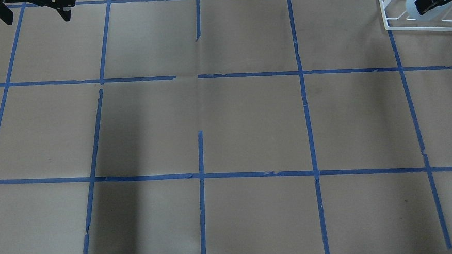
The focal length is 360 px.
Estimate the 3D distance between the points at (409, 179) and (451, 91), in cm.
24.2
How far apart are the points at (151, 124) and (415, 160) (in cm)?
58.1
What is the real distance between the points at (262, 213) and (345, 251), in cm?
17.3
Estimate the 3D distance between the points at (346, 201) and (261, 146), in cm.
20.3
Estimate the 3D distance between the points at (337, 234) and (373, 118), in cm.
27.1
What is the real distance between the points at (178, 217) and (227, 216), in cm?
10.2
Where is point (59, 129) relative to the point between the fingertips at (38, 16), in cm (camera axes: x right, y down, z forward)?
-7.2, 21.3, 28.3
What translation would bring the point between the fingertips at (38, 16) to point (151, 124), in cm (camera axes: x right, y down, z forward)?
14.5, 20.1, 27.5
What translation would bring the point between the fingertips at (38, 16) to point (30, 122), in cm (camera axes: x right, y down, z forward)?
-14.7, 19.9, 29.7
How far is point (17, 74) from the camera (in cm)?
91.2
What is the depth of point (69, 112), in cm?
86.6
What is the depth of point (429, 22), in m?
0.909
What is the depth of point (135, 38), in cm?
94.1
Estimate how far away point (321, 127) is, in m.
0.817
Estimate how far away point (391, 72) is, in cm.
86.4
